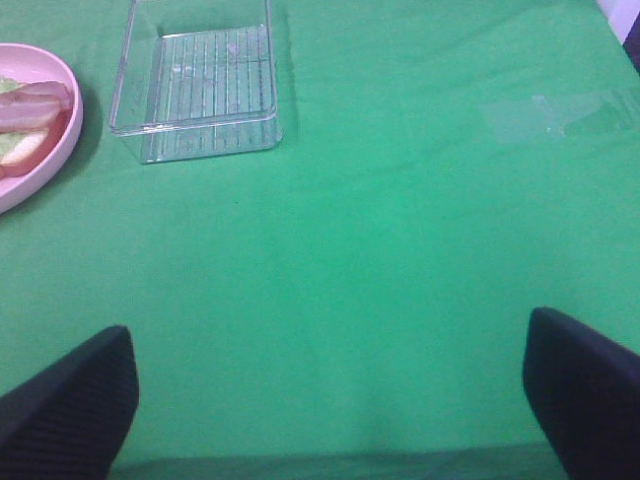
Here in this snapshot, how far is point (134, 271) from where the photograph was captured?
0.371m

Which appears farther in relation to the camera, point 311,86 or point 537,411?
point 311,86

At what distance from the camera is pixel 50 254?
1.257ft

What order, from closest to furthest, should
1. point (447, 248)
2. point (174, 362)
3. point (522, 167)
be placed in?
point (174, 362) < point (447, 248) < point (522, 167)

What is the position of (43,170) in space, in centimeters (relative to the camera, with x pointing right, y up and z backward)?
(-21.7, 5.4, -40.0)

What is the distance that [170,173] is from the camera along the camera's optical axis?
0.417 m

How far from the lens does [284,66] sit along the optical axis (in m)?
0.475

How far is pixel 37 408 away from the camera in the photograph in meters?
0.084

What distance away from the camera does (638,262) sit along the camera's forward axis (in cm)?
34.9

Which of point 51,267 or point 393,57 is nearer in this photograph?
point 51,267

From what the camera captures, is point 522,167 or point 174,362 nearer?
point 174,362

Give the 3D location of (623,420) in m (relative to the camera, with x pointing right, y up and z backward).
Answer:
(0.051, -0.030, -0.087)

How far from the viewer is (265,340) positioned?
33.8 centimetres

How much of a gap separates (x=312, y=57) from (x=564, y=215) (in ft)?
0.869

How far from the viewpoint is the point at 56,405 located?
89 millimetres

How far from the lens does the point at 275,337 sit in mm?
338

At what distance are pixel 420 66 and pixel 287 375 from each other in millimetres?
304

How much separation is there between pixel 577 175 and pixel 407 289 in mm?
166

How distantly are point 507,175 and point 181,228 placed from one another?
25.5 centimetres

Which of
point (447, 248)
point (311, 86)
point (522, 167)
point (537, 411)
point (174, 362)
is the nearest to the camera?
point (537, 411)

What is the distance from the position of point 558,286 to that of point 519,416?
93 mm

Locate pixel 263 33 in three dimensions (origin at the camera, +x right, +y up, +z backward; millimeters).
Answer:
(-57, 206, -503)

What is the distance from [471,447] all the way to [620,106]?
0.309 m
